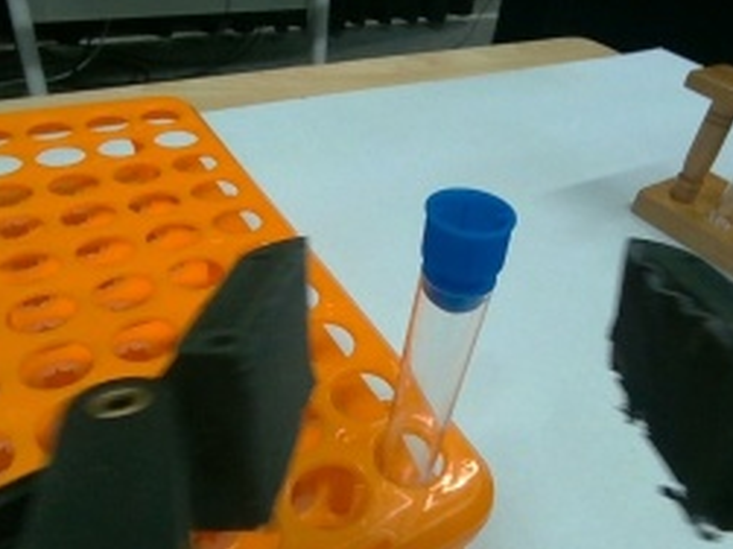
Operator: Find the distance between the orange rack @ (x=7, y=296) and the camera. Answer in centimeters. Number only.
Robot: 19
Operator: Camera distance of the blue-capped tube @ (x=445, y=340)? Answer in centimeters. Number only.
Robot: 12
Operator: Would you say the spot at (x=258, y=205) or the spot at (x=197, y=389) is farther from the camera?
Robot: spot at (x=258, y=205)
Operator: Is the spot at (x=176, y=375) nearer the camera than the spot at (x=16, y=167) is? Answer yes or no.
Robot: Yes
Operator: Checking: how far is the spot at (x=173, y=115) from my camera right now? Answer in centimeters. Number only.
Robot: 30
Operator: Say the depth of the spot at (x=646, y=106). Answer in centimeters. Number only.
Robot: 49
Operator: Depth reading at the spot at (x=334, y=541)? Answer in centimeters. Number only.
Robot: 14
